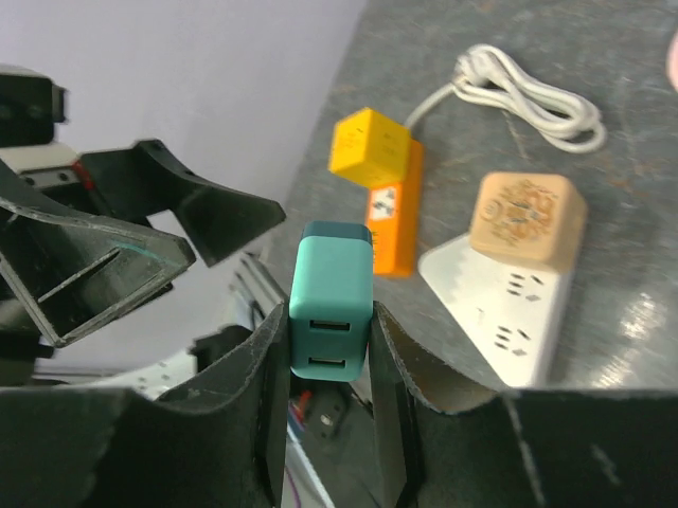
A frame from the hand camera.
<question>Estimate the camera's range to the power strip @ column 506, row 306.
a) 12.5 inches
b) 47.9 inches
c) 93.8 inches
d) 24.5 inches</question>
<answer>a</answer>
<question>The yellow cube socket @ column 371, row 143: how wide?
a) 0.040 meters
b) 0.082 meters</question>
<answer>b</answer>
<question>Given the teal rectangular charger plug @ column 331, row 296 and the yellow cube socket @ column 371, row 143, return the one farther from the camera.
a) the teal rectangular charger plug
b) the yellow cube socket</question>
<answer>b</answer>
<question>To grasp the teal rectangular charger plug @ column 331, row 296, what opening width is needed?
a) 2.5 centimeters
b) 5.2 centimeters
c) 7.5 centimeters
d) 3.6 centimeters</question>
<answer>a</answer>
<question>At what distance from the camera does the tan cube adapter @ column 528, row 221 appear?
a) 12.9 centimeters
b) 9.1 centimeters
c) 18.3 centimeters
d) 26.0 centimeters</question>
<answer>d</answer>
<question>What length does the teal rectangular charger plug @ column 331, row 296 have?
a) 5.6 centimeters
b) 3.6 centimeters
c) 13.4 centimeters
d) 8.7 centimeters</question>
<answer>a</answer>
